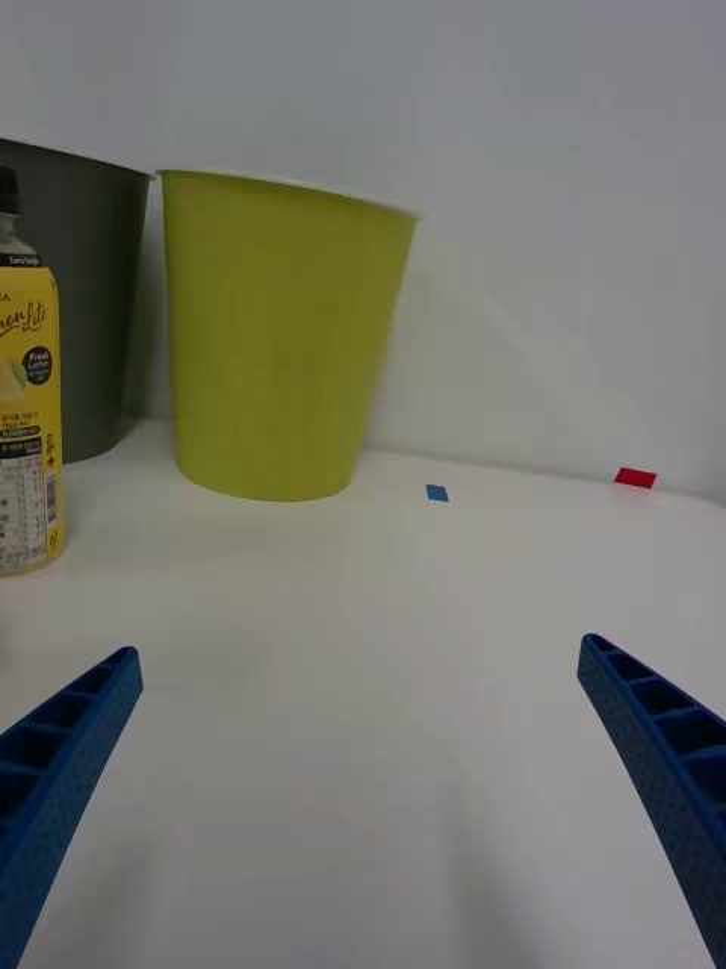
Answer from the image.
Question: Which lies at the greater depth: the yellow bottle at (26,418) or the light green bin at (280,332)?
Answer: The light green bin.

